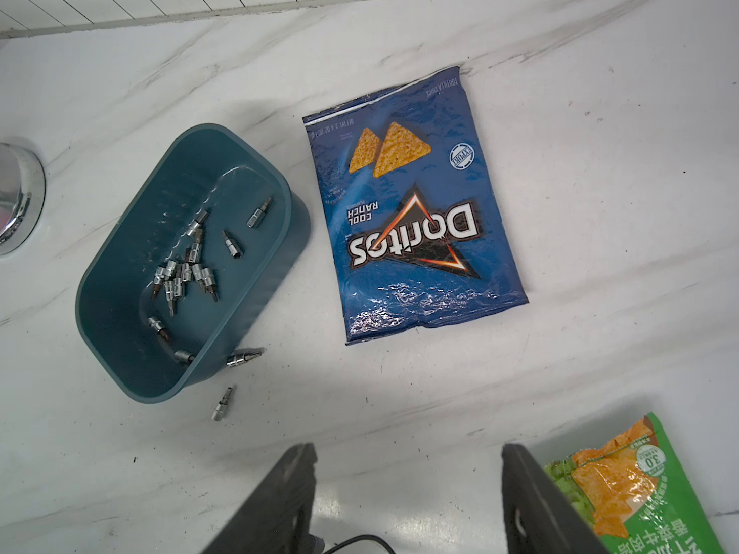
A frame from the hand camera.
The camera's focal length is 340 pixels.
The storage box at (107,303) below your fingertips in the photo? No.
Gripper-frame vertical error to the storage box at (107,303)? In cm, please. It's 10.7 centimetres down.
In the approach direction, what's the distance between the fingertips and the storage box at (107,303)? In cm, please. Something like 24.9 centimetres.
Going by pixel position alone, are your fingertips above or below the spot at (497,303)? In the picture, the fingertips are below the spot at (497,303).
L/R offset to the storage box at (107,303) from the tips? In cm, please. For the storage box at (107,303): 32.9 centimetres left.
